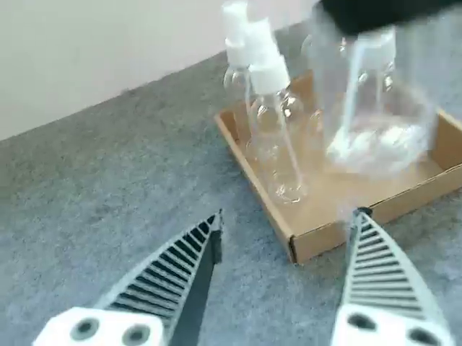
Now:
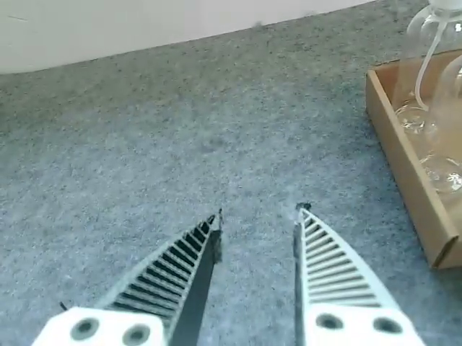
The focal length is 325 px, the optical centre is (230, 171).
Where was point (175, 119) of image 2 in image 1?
[60, 197]
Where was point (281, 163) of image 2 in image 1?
[165, 213]
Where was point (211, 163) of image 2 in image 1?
[101, 231]
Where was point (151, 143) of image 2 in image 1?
[39, 228]
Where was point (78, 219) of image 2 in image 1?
out of view
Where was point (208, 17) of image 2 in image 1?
[75, 94]
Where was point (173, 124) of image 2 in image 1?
[58, 203]
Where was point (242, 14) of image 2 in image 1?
[107, 84]
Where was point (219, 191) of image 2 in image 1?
[113, 255]
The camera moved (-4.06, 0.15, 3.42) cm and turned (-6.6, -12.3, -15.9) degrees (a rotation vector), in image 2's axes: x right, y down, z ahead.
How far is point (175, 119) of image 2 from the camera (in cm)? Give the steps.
Match in image 1: (60, 197)
Lens distortion: small
Corrected for the turn = (60, 197) rotated by (6.6, 12.3, 15.9) degrees = (144, 125)
Disparity in x = 144 - 175 = -31 px
Pixels from centre = 144 - 230 = -86 px
Depth = (focal length × move right - pixels from centre × move ahead) / disparity = (325 × (-4.06) - (-86) × 3.42) / (-31) = (-1319.5 - (-294.12)) / (-31) = -1025.38 / (-31) = 33.1 cm
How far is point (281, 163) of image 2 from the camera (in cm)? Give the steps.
Match in image 1: (165, 213)
Lens distortion: small
Corrected for the turn = (165, 213) rotated by (6.6, 12.3, 15.9) degrees = (231, 166)
Disparity in x = 231 - 281 = -50 px
Pixels from centre = 231 - 230 = 1 px
Depth = (focal length × move right - pixels from centre × move ahead) / disparity = (325 × (-4.06) - 1 × 3.42) / (-50) = (-1319.5 - 3.42) / (-50) = -1322.92 / (-50) = 26.5 cm
